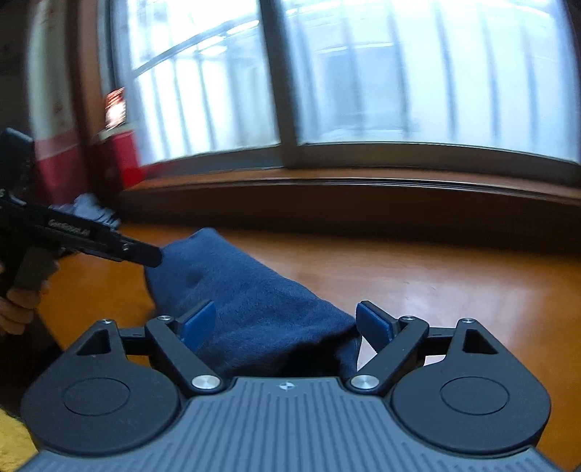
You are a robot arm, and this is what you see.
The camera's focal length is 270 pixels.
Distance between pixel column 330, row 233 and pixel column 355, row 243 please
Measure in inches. ~2.2 in.
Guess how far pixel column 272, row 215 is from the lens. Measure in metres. ~0.478 m.
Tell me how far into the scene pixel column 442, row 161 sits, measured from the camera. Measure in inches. ~17.2 in.
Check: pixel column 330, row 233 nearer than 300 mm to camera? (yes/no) No.
